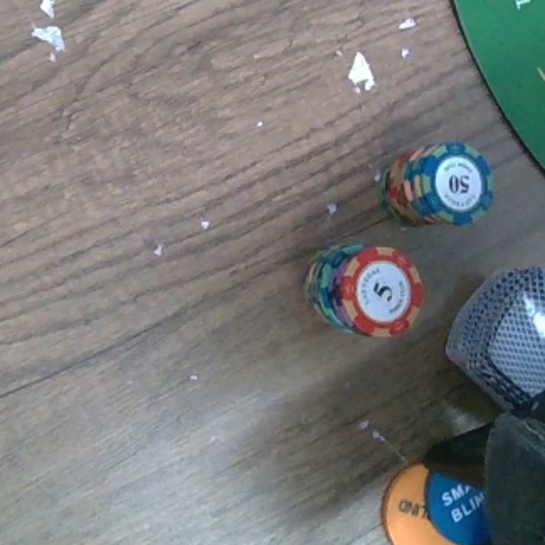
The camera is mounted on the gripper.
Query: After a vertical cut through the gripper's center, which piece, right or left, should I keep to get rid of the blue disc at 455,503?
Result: left
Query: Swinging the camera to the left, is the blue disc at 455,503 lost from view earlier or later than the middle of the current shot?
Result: earlier
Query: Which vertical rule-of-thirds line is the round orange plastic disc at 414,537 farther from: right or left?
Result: left
